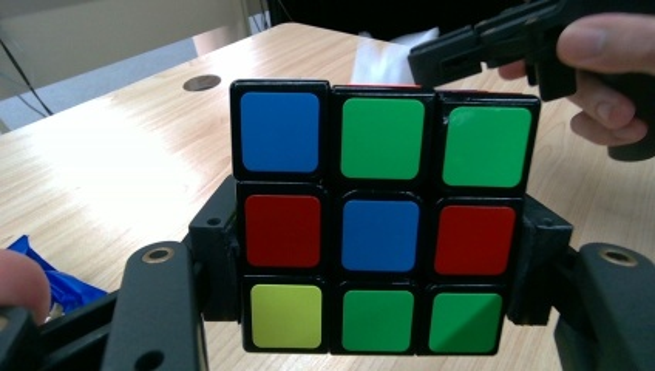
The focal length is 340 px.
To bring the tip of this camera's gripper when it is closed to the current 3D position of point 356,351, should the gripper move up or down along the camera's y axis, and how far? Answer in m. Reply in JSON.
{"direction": "down", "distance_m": 0.038}

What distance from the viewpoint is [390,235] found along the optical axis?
2.93 inches

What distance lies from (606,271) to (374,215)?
44mm

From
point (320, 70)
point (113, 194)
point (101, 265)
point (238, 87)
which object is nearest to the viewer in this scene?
point (238, 87)

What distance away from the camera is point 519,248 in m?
0.08

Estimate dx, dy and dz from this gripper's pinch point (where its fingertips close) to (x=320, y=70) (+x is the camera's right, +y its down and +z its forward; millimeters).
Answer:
(-19, -156, 338)

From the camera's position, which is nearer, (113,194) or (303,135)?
(303,135)

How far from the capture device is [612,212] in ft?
0.79

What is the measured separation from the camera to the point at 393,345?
0.08 m

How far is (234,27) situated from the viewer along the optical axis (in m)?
1.85

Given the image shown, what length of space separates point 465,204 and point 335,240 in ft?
0.10

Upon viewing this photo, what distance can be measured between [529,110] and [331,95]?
4.1 centimetres

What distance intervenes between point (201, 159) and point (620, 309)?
31.0cm

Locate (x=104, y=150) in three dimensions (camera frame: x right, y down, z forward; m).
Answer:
(-0.223, -0.035, 0.334)

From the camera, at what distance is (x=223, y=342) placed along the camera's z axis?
0.19 m

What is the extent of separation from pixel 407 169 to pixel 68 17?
5.441ft

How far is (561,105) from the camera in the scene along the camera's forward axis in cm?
35.0

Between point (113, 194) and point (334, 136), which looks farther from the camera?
point (113, 194)

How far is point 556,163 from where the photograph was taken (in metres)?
0.28

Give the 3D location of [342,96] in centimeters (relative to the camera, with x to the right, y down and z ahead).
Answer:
(0.3, -1.8, 6.8)

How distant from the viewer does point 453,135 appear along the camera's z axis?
0.228 feet

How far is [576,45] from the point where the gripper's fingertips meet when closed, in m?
0.12

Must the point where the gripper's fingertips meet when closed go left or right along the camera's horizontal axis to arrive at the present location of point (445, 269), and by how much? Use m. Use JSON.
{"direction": "right", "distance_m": 0.017}

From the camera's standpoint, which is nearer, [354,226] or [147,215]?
[354,226]

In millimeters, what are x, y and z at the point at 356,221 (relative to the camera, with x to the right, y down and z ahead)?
(6, 8, 74)

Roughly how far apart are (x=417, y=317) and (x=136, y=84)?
0.49m

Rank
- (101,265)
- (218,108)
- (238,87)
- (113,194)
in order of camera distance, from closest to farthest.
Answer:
(238,87) < (101,265) < (113,194) < (218,108)
